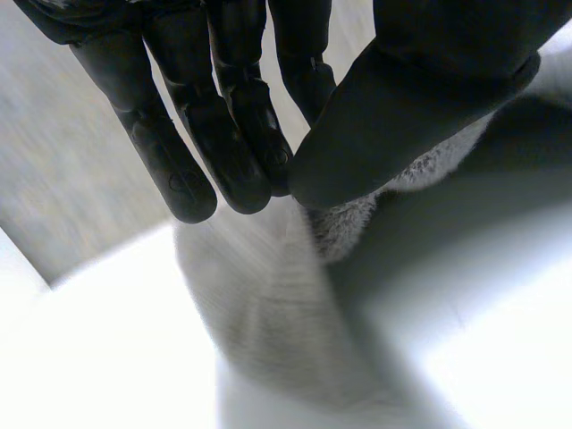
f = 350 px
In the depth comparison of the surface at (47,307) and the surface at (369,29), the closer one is the surface at (47,307).
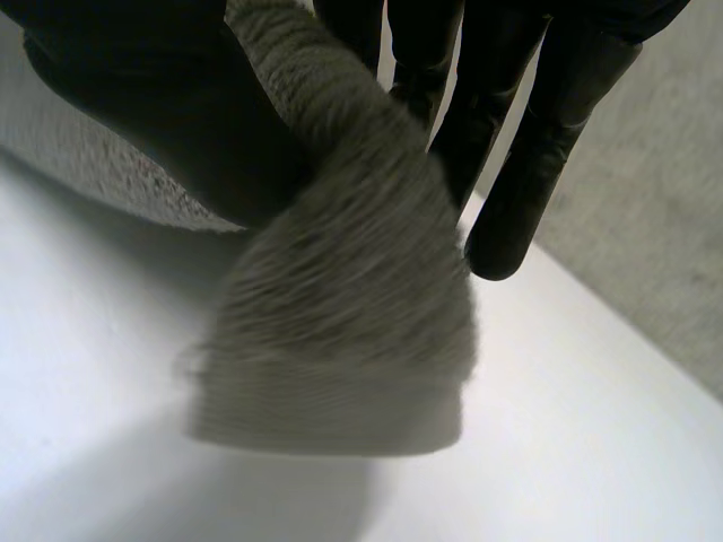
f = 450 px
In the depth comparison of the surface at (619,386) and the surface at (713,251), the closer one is the surface at (619,386).
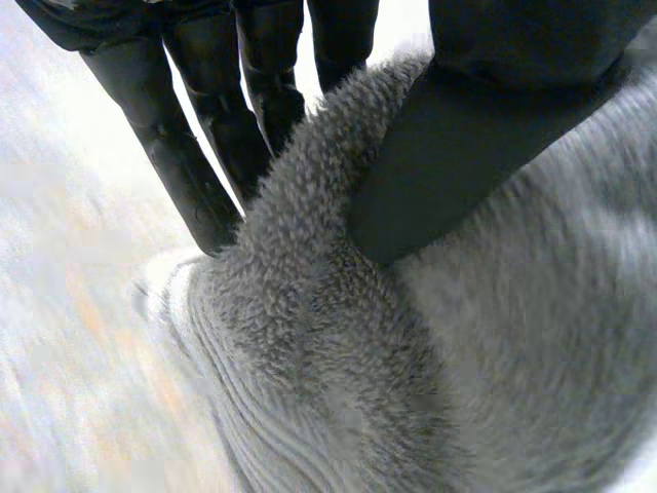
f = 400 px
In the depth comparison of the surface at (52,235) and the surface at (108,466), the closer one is the surface at (108,466).
